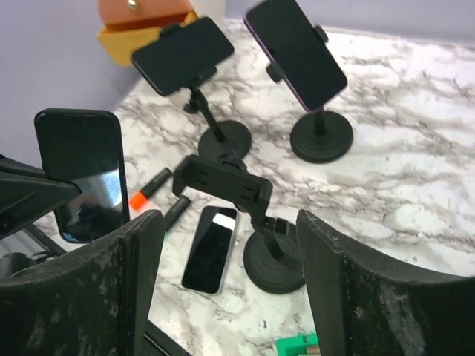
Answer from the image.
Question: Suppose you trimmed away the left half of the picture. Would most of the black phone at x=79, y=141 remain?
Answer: no

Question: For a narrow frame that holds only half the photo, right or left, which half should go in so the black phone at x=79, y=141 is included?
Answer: left

